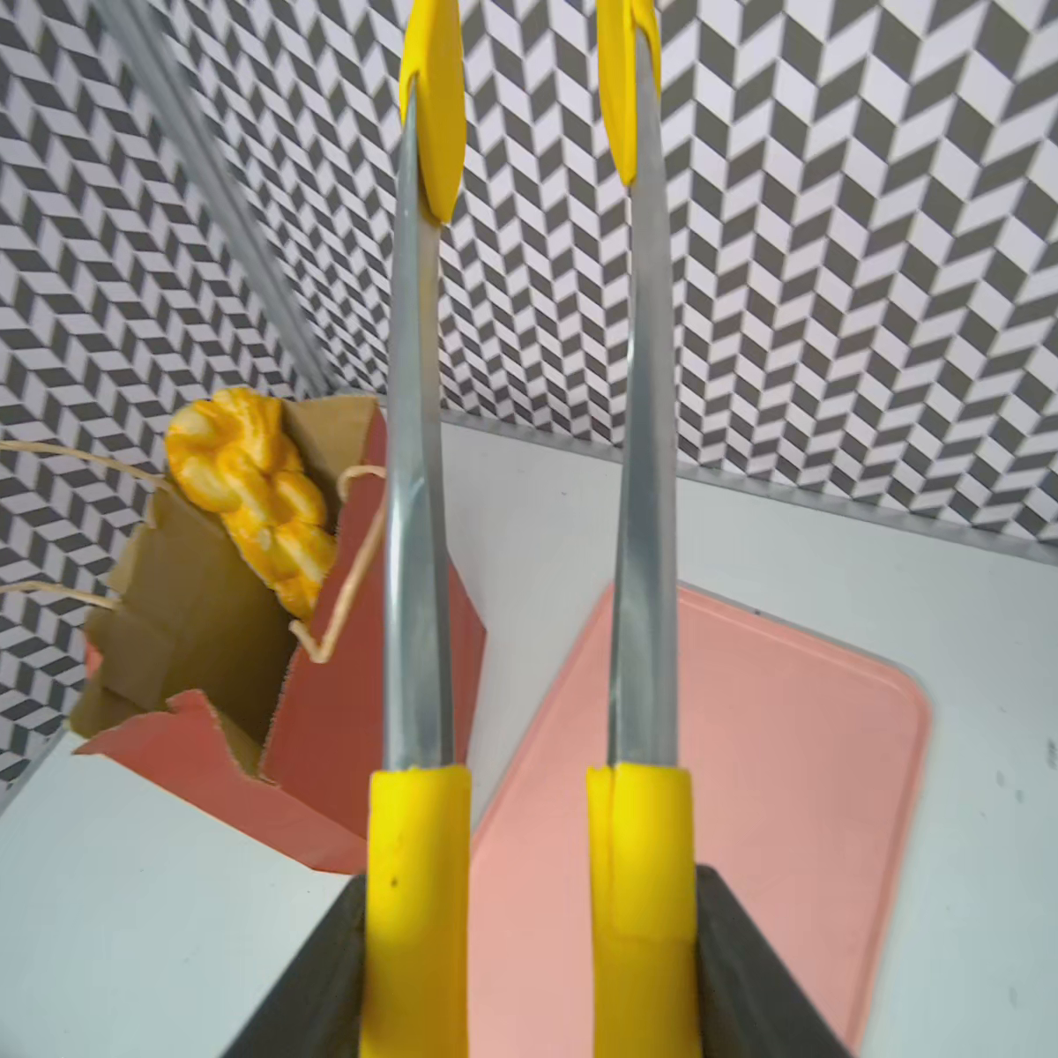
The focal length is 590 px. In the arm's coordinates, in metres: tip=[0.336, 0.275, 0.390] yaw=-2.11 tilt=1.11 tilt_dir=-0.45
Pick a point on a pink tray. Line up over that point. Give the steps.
Pink tray: at (800, 718)
Spot straight below the gripper: (514, 890)
Offset right in the picture: about 0.177 m
Offset up in the picture: about 0.166 m
Picture right, in the arm's axes = (cos(yaw), sin(yaw)) = (cos(-2.11), sin(-2.11)) = (-0.513, -0.858)
Picture up, in the arm's axes = (-sin(yaw), cos(yaw)) = (0.858, -0.513)
Move = offset right * picture right + offset up * picture up = 0.177 * (-0.513, -0.858) + 0.166 * (0.858, -0.513) = (0.052, -0.237) m
New position = tip + move = (0.336, 0.275) + (0.052, -0.237) = (0.388, 0.038) m
Length of the move = sqrt(0.052^2 + (-0.237)^2) = 0.243 m
Lined up to begin with (within 0.02 m)? 0.243 >= 0.02, so no
